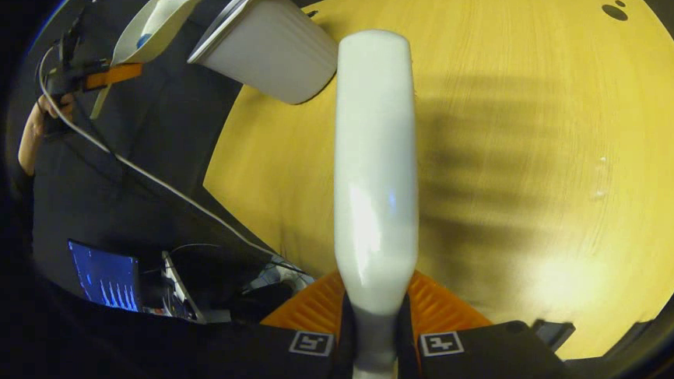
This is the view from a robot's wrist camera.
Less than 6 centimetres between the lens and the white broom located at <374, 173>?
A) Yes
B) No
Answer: B
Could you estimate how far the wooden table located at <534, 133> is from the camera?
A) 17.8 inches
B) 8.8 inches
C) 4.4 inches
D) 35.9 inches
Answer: B
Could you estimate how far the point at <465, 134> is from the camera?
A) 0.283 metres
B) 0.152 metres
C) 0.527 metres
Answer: A
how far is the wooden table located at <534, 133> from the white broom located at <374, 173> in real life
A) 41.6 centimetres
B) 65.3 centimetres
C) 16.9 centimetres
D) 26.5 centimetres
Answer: D
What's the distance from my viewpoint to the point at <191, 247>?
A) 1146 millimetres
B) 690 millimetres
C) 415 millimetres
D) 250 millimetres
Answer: A
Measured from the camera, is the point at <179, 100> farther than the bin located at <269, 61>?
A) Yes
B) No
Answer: A
